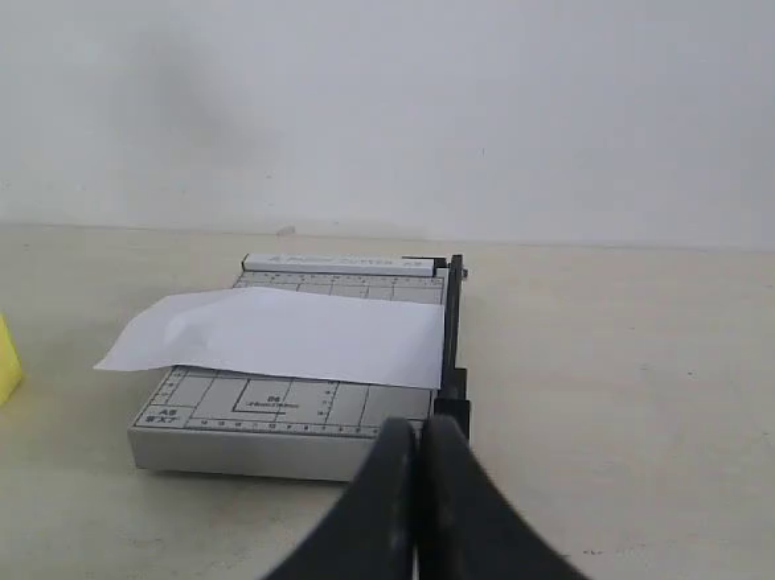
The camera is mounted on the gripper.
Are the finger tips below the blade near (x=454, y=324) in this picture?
yes
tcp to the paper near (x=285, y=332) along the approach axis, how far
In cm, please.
32.1 centimeters
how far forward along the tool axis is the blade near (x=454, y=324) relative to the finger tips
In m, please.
0.323 meters
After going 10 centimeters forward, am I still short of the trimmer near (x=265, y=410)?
yes
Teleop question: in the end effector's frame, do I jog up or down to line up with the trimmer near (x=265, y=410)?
down
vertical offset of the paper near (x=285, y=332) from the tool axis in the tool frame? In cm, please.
down by 11.7 centimeters
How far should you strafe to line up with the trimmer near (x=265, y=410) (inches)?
left by 3.5 inches
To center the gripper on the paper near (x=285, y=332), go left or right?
left
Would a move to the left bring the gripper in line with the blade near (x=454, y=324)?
no
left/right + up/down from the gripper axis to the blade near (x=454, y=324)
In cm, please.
right by 2.8 centimeters, down by 11.3 centimeters
